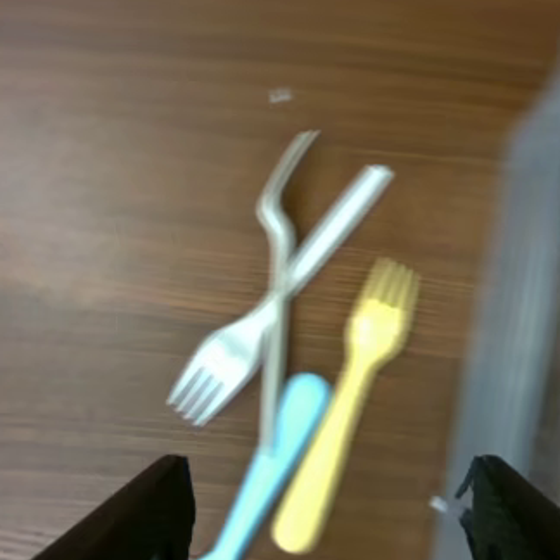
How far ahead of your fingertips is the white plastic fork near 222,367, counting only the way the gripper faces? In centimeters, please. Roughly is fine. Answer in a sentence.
The approach-axis offset between the TCP and the white plastic fork near 222,367 is 16 cm.
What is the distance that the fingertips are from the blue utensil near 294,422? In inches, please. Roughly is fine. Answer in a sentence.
The separation between the fingertips and the blue utensil near 294,422 measures 8 in.
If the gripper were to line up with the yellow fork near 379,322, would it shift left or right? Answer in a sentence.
Relative to the gripper, the yellow fork near 379,322 is on the right.
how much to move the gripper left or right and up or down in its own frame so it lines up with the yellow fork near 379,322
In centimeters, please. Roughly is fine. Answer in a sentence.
The alignment correction needed for the yellow fork near 379,322 in gripper coordinates is 2 cm right and 7 cm down.
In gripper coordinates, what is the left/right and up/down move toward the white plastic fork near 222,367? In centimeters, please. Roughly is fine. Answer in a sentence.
The sideways and vertical offset from the gripper's axis to the white plastic fork near 222,367 is 6 cm left and 9 cm down.
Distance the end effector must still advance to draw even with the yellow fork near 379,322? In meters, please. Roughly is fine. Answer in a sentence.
In the pointing direction, the distance still to close between the jaws and the yellow fork near 379,322 is 0.18 m.
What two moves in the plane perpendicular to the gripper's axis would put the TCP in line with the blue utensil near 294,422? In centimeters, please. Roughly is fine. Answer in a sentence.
To center the blue utensil near 294,422 on the tool axis, the gripper moves 2 cm left and 12 cm down.
